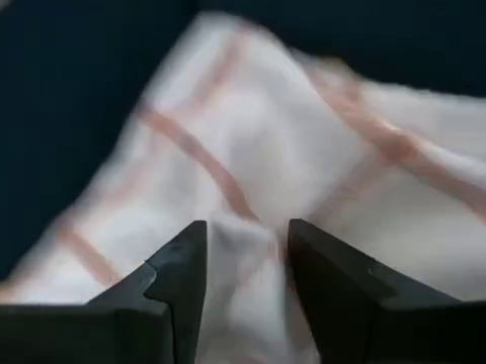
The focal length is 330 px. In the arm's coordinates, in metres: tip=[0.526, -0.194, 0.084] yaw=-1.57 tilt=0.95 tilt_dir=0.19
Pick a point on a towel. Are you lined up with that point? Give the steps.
Towel: pixel (243, 238)
Where the gripper would land if lowered straight down: (248, 237)
Error right in the image ~ -0.001 m
Error up in the image ~ -0.001 m
Image right, in the arm's axes = (cos(yaw), sin(yaw)) = (cos(-1.57), sin(-1.57)) = (0.001, -1.000)
Image up, in the arm's axes = (-sin(yaw), cos(yaw)) = (1.000, 0.001)
Move = error right * image right + error up * image up = -0.001 * (0.001, -1.000) + (-0.001) * (1.000, 0.001) = (-0.001, 0.001) m
New position = tip + move = (0.526, -0.194) + (-0.001, 0.001) = (0.525, -0.193) m
Length of the move = sqrt((-0.001)**2 + 0.001**2) = 0.001 m
Lined up (within 0.02 m)? 0.001 < 0.02, so yes
